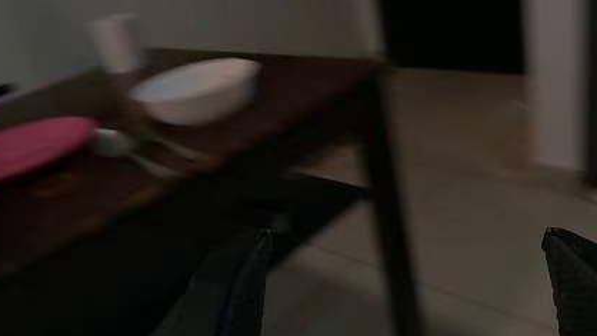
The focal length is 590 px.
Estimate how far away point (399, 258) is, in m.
0.931
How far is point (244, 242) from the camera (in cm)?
10.3
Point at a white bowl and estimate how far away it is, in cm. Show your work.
Pixel: (213, 95)
Edges: (146, 110), (256, 73)
Apparent size = sqrt((256 - 146)^2 + (110 - 73)^2) = 116 px
Actual size ≈ 14.0 cm
Depth = focal length * actual size / apparent size = 590 * 14.0 / 116 = 71.2 cm
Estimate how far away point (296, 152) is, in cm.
70.4
